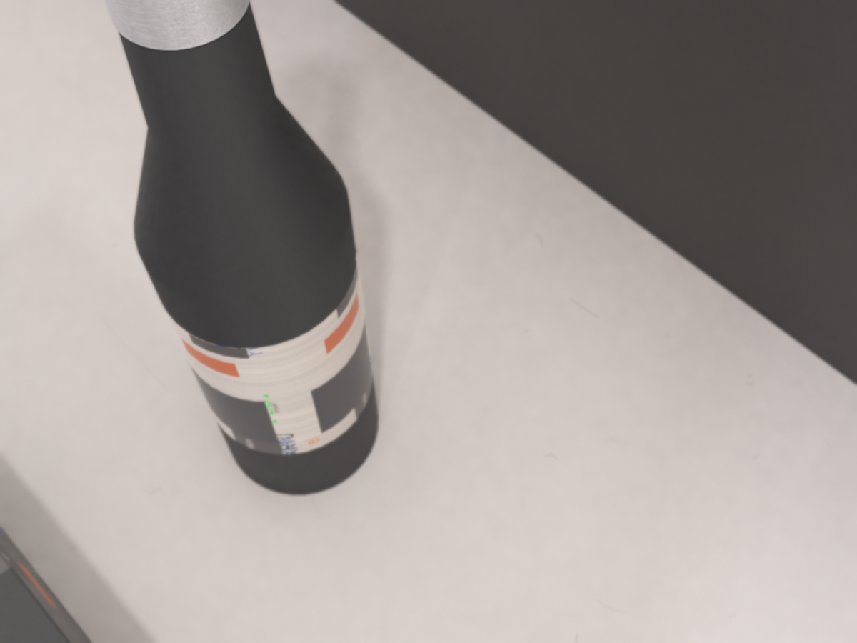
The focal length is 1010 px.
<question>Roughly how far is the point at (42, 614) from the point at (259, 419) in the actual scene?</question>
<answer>~0.087 m</answer>
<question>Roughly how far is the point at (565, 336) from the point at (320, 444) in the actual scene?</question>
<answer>~0.122 m</answer>
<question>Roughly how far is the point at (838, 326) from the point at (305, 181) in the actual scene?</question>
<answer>~0.234 m</answer>
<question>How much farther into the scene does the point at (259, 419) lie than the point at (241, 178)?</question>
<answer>Roughly 0.083 m farther from the camera.</answer>
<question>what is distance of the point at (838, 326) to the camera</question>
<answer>Estimated at 0.389 m.</answer>
